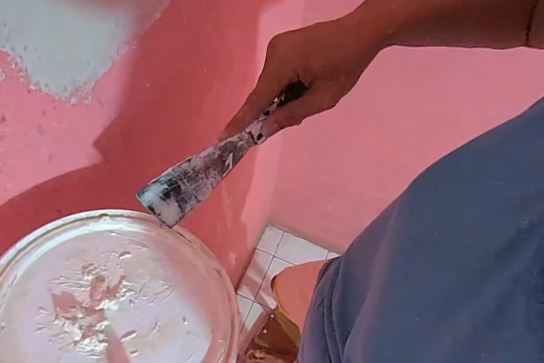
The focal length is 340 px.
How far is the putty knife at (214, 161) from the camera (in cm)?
30.2
